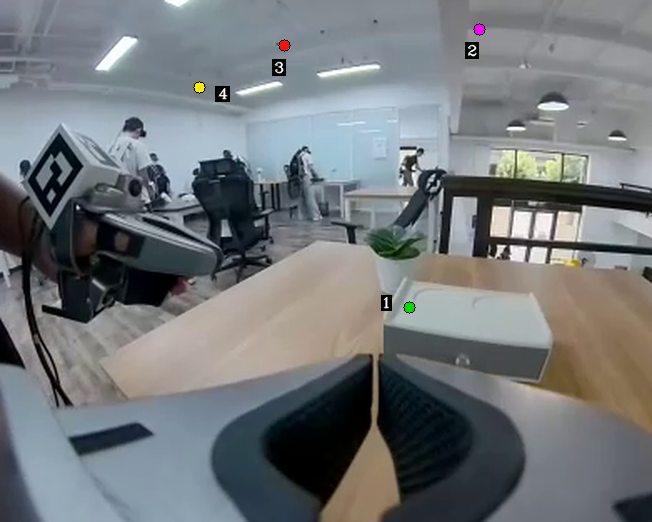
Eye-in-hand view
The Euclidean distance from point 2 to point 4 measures 5.71 metres.
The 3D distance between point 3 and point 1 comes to 5.16 metres.
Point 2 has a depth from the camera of 2.43 metres.
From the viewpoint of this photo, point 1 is 0.40 metres away.
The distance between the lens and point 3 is 3.63 metres.
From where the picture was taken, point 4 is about 4.73 metres away.
